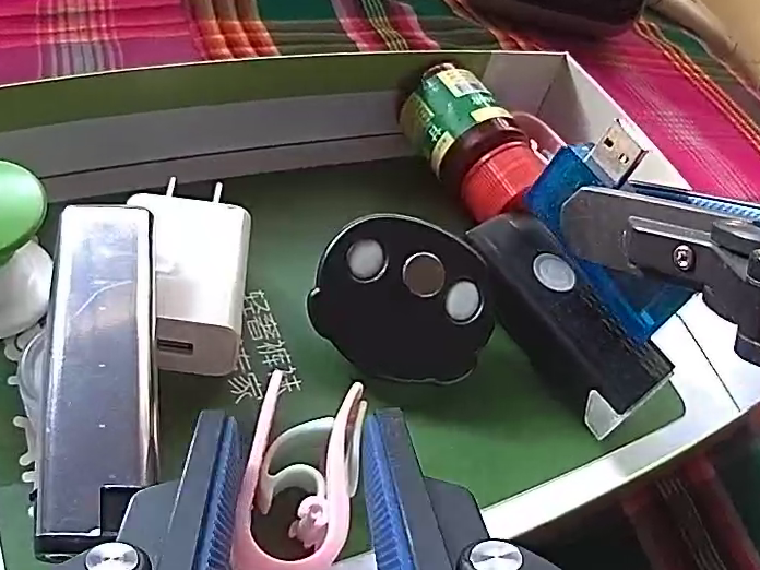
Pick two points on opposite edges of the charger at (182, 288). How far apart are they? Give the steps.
Actual span ≈ 4.3 cm
Edge pixels: (175, 371), (191, 199)
Span in the image = √((191 - 175)² + (371 - 199)²) = 173 px
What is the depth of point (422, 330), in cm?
16.0
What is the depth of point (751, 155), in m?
0.300
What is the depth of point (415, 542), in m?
0.082
